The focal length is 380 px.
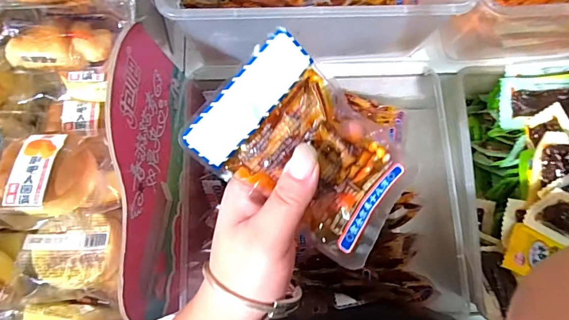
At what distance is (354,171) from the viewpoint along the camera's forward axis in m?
0.229

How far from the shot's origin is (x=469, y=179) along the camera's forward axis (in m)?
0.441

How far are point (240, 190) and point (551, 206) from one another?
1.247ft

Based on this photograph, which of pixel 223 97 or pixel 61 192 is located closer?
pixel 223 97

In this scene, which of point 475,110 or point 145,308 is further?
point 475,110

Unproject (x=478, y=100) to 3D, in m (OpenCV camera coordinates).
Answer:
(0.268, -0.083, 0.532)

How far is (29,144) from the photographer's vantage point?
334 millimetres

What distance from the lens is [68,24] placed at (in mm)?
347

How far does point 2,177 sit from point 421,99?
0.470 m

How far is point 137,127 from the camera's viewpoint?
35.0cm

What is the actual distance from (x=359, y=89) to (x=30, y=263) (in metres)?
0.420

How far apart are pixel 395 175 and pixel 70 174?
267 millimetres

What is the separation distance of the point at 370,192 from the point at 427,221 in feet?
1.063

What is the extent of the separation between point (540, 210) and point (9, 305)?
0.551 metres

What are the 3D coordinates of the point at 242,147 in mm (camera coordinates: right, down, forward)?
(-22, -7, 203)

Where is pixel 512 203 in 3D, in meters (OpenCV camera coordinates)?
(0.265, 0.050, 0.446)

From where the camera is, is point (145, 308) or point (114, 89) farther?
point (145, 308)

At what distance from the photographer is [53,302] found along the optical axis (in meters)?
0.373

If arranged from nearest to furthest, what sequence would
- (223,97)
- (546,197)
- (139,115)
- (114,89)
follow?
(223,97) → (114,89) → (139,115) → (546,197)

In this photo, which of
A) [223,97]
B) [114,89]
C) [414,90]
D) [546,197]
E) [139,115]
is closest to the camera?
[223,97]

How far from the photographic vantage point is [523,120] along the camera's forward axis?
446mm

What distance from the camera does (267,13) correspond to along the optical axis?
337mm

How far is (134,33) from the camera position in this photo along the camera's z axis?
0.337 metres
